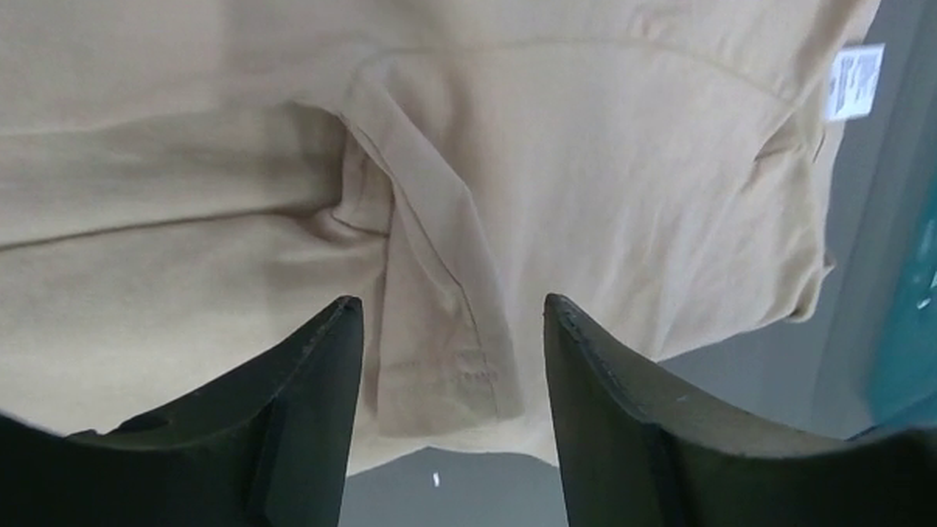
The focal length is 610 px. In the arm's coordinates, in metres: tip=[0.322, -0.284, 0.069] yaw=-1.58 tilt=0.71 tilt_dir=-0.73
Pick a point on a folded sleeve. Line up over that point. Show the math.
Folded sleeve: pixel (440, 325)
Where the gripper would land: (404, 270)
Gap right in the picture ≈ 0.006 m
Gap up in the picture ≈ -0.013 m
Picture right, in the arm's axes = (cos(yaw), sin(yaw)) = (cos(-1.58), sin(-1.58)) = (-0.009, -1.000)
Picture up, in the arm's axes = (-sin(yaw), cos(yaw)) = (1.000, -0.009)
Move = gap right * picture right + gap up * picture up = 0.006 * (-0.009, -1.000) + (-0.013) * (1.000, -0.009) = (-0.013, -0.006) m
Target = tip + move = (0.322, -0.284) + (-0.013, -0.006) = (0.309, -0.290) m
Distance to move = sqrt((-0.013)^2 + (-0.006)^2) = 0.014 m
Already lined up (within 0.02 m)? 0.014 < 0.02, so yes
